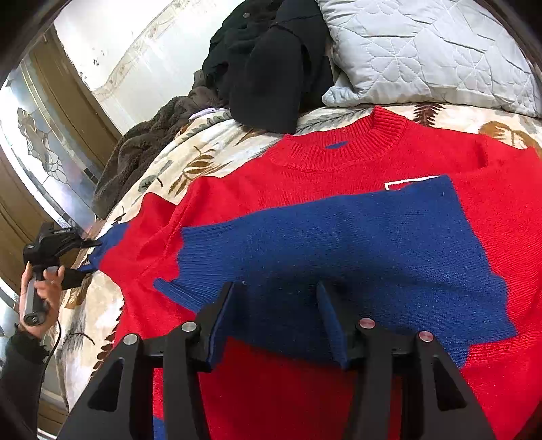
farther one between the spot at [202, 124] and the folded blue sleeve at [356, 244]: the spot at [202, 124]
farther one between the spot at [327, 384] and the spot at [207, 118]: the spot at [207, 118]
farther one between the spot at [346, 127] and the spot at [115, 125]: the spot at [115, 125]
farther one between the spot at [340, 110] and the spot at [324, 133]: the spot at [340, 110]
the folded blue sleeve at [356, 244]–the spot at [115, 125] distance: 120.7 cm
distance the spot at [202, 124] to the spot at [324, 133]: 35.0 cm
